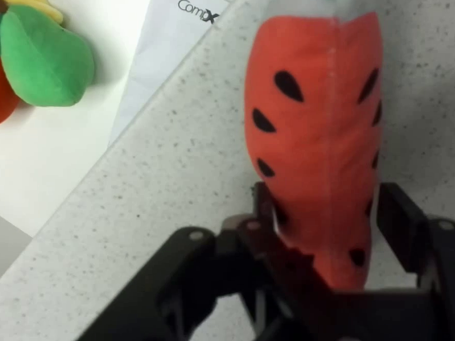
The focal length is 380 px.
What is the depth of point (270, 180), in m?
0.14
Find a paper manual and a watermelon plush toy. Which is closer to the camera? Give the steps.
Paper manual: pixel (184, 10), depth ≈ 30.4 cm
Watermelon plush toy: pixel (312, 81), depth ≈ 11.3 cm
Depths: 11.3 < 30.4
Closer to the camera: watermelon plush toy
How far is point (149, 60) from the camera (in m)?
0.32
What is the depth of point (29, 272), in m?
0.22
